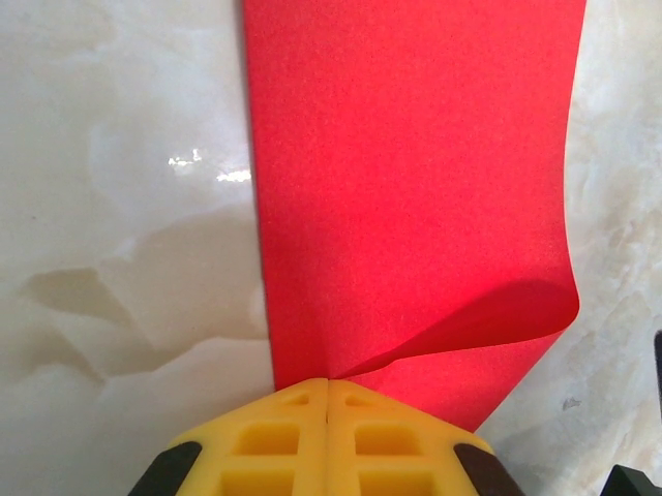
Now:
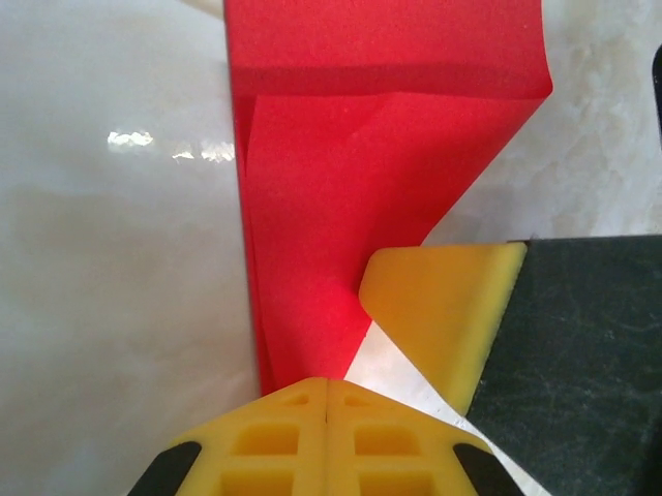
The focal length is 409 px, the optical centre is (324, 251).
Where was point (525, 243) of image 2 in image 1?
moved
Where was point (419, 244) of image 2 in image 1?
hidden
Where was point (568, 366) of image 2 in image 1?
out of view
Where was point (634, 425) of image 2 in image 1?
out of view
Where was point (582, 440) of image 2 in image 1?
out of view
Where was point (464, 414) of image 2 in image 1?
moved
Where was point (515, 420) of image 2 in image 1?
out of view
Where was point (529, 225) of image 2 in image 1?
[562, 393]
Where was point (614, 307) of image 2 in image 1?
out of view
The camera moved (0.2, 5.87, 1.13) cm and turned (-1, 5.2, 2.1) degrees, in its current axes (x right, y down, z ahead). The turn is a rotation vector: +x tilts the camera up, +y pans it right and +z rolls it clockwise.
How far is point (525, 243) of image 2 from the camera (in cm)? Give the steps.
In image 1: it moved, so can't triangulate
Depth ≈ 7.2 cm
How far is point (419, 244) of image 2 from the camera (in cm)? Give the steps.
In image 1: hidden, so can't triangulate
Depth ≈ 11.9 cm
